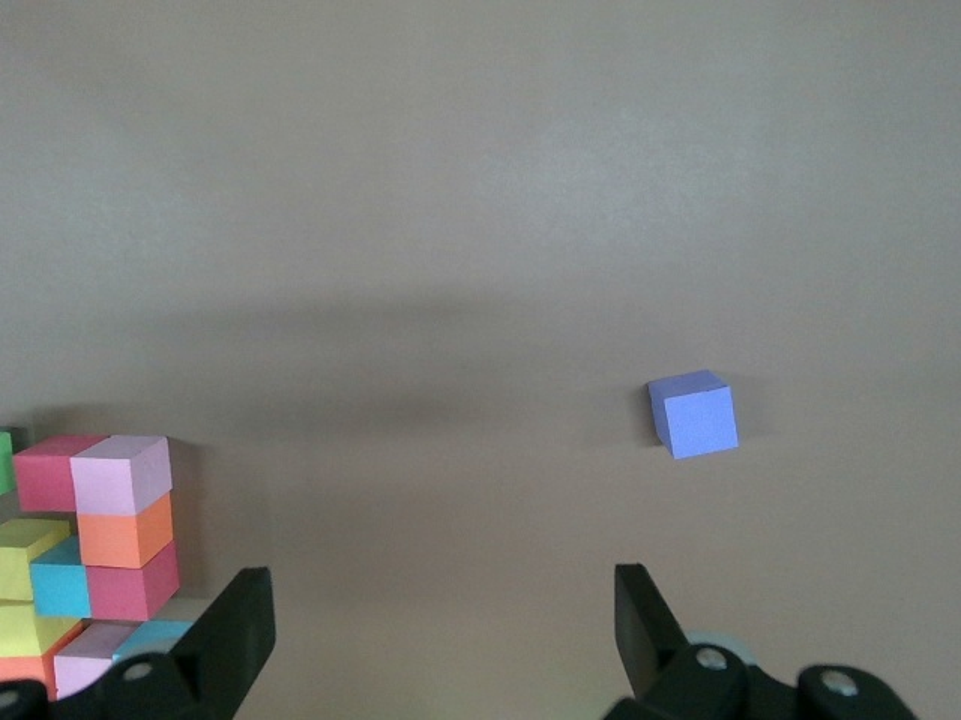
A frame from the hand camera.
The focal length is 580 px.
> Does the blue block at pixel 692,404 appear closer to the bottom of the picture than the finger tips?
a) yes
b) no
b) no
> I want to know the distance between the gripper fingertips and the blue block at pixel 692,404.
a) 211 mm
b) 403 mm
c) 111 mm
b) 403 mm
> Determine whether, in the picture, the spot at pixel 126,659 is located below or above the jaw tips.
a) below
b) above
a) below
